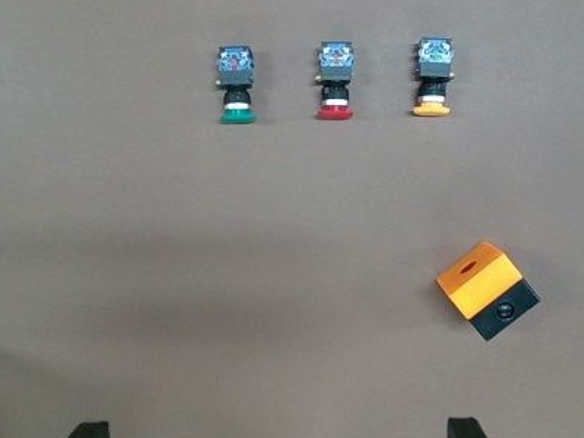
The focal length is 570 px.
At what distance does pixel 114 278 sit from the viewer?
2.231ft

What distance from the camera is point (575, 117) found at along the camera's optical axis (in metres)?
0.617

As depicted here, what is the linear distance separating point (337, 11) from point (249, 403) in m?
0.465

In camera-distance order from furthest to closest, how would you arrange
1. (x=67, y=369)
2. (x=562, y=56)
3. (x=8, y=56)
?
(x=67, y=369), (x=8, y=56), (x=562, y=56)

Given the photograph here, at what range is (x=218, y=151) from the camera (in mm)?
650

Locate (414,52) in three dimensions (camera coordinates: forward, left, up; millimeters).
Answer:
(620, -134, 182)

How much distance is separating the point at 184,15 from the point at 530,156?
41.2 centimetres

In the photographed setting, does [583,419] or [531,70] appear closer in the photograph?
[531,70]

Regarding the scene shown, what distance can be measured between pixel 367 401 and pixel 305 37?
1.404ft

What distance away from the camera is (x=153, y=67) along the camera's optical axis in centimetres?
64.1

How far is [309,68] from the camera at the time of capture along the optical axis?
630mm

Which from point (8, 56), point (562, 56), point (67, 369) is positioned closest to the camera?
point (562, 56)

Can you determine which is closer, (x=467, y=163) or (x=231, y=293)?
(x=467, y=163)

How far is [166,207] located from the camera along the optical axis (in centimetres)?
66.4

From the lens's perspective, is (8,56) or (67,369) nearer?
(8,56)

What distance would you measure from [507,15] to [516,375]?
410 mm

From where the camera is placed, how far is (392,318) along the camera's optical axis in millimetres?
665

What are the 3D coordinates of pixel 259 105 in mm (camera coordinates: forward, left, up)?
(640, 36, 126)

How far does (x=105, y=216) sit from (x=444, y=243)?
1.282 ft

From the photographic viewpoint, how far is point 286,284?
66.8cm

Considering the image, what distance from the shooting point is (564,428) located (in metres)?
0.671

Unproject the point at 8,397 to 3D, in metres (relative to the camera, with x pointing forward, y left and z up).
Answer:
(0.710, 0.347, -0.218)

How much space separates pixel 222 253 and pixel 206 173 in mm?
94
